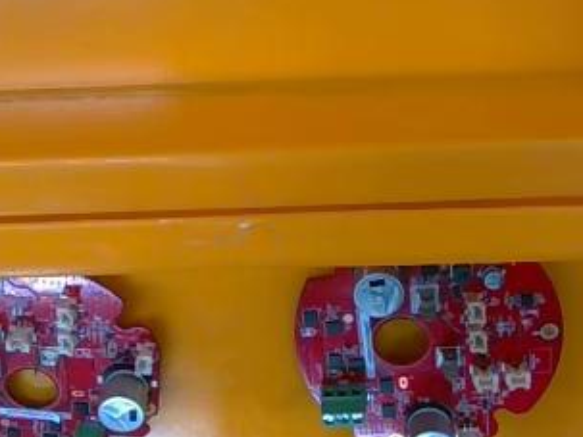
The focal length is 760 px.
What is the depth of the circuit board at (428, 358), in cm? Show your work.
Physical size ≈ 8.9 cm
Edge pixels: (301, 362), (559, 355)
Size in pixels = √((559 − 301)² + (362 − 355)²) = 258 px
Depth = focal length × physical size / size in pixels = 760 × 8.9 / 258 = 26.2 cm
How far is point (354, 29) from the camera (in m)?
0.237
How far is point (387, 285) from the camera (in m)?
0.245
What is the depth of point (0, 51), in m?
0.239
